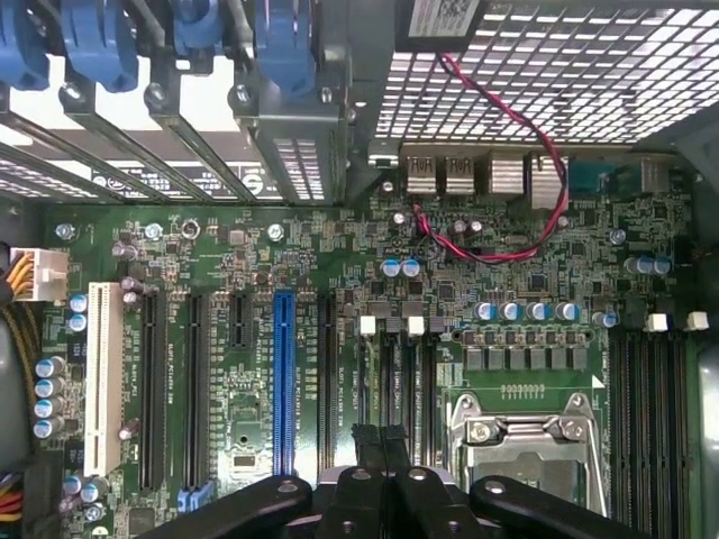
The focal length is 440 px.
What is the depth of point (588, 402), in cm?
21.6
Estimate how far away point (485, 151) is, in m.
0.19
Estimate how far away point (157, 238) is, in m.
0.21
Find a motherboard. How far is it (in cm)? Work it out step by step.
Position in the image: (267, 330)
Edge pixels: (64, 365), (653, 344)
Span in pixels = sqrt((653 - 64)**2 + (365 - 344)**2) = 589 px
Physical span ~ 28.5 cm
Distance from the camera = focal length * physical span / span in pixels = 440 * 28.5 / 589 = 21.3 cm
